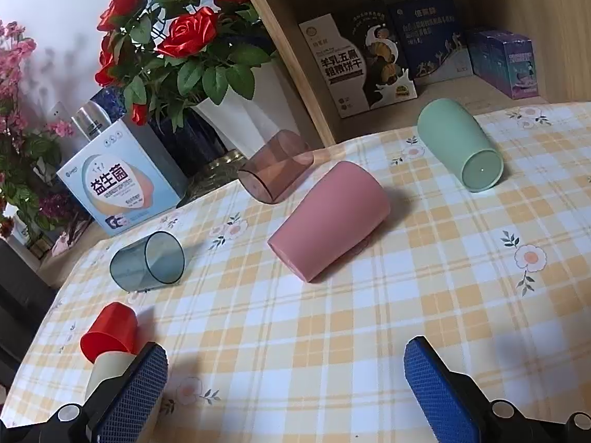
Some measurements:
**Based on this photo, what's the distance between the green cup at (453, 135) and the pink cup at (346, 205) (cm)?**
Straight line: 14.4 cm.

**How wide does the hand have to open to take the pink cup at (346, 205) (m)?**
I'd estimate 0.063 m.

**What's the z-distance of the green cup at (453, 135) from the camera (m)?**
Roughly 0.276 m from the viewpoint.

